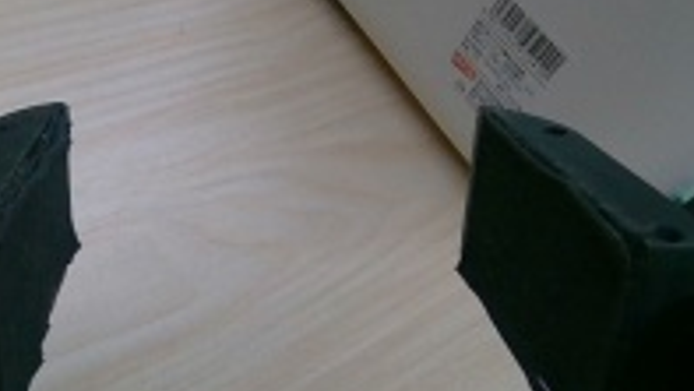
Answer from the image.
how far away is point x=325, y=234 from the camera in this shot
Roughly is fine. Spell it out.
nine inches
For this image, is point x=251, y=170 less than 19 inches away from the camera?
yes
distance camera point x=361, y=79
Roughly is fine. Spell it out.
ten inches
What distance is point x=657, y=301 from the camera at? Roughly is fine. Spell it out.
three inches
I'd like to know the distance between point x=325, y=234 and point x=251, y=170. Roughly is fine. Spell it out.
one inch
Under 4.4 inches from the camera, point x=58, y=33?
no
